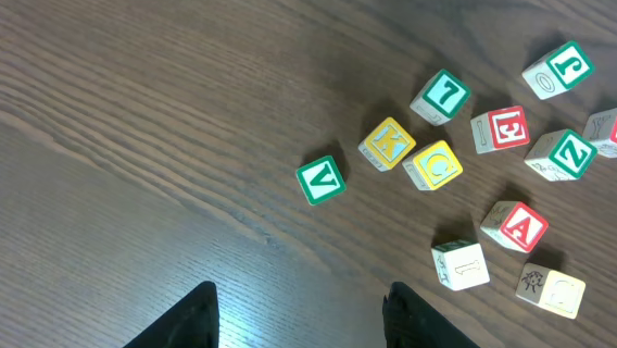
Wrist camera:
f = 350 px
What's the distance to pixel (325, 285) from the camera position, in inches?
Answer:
The depth is 11.6 inches.
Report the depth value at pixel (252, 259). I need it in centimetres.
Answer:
It's 29.4 centimetres away.
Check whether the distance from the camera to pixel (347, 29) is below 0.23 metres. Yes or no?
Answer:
no
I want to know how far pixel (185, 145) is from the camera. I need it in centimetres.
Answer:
About 29.8 centimetres from the camera.
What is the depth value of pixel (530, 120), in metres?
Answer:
0.310 metres or so.
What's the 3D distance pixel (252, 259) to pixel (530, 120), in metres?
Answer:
~0.268 metres
